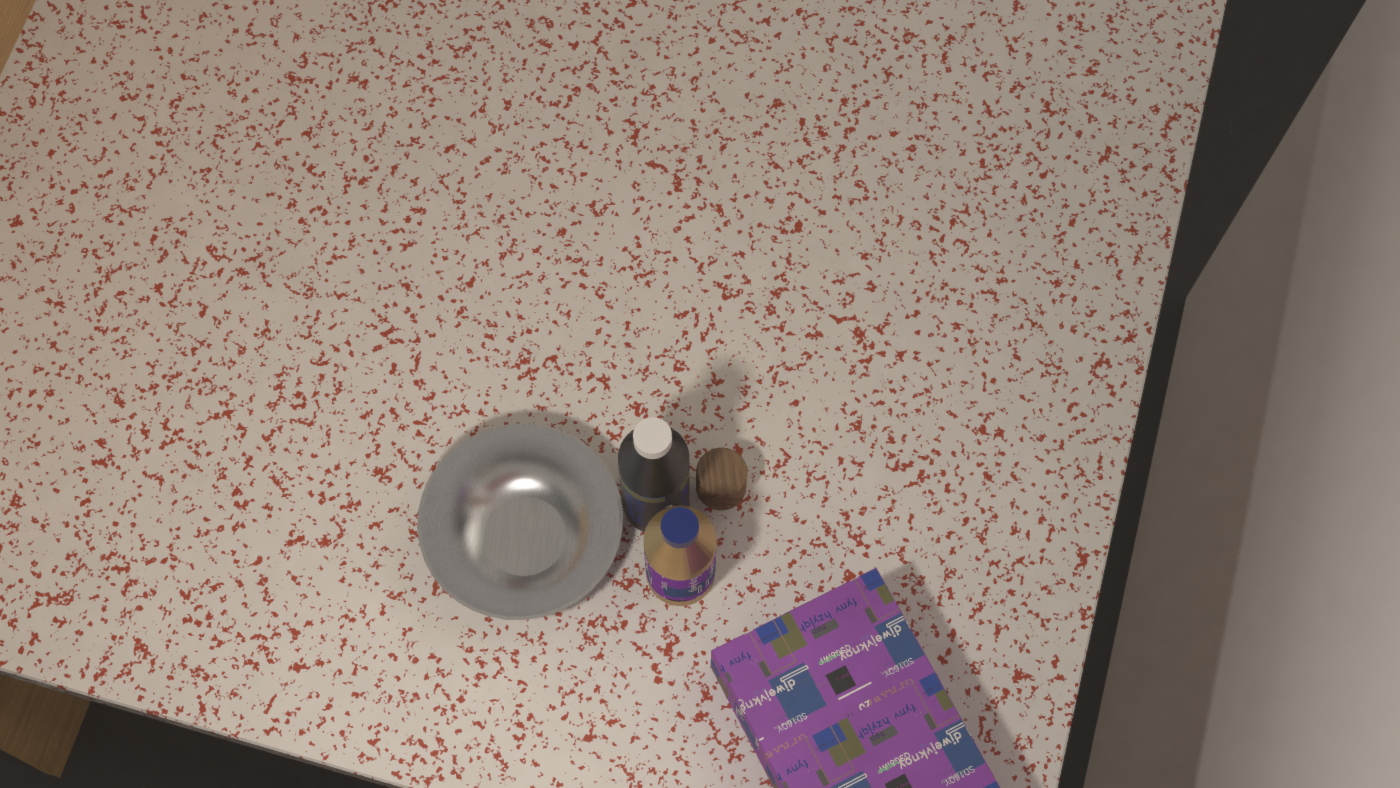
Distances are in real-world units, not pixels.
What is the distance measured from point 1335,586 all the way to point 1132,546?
1061 millimetres

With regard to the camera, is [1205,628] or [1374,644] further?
[1205,628]

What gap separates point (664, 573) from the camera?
1518mm

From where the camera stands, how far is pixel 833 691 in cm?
151.7

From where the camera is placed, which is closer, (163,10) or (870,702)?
(870,702)

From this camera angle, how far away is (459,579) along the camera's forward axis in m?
1.587

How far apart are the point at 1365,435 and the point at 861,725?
0.454 metres

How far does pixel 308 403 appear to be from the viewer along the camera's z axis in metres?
1.667

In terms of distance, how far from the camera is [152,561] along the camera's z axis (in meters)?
1.616

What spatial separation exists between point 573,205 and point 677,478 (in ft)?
1.120

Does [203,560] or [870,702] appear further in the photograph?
[203,560]

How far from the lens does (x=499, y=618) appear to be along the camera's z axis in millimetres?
1547

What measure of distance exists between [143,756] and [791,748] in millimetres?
1203

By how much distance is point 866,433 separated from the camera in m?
1.660

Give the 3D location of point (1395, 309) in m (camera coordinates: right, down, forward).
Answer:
(0.546, -0.066, 1.493)

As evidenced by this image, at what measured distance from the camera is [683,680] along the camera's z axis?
1.581 metres

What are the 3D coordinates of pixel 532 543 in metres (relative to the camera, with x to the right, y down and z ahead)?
(-0.143, 0.127, 1.619)

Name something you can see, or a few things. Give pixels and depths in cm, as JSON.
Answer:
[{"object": "cylinder", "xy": [721, 478], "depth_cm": 160.0}, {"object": "bottle", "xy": [680, 555], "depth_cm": 150.1}]
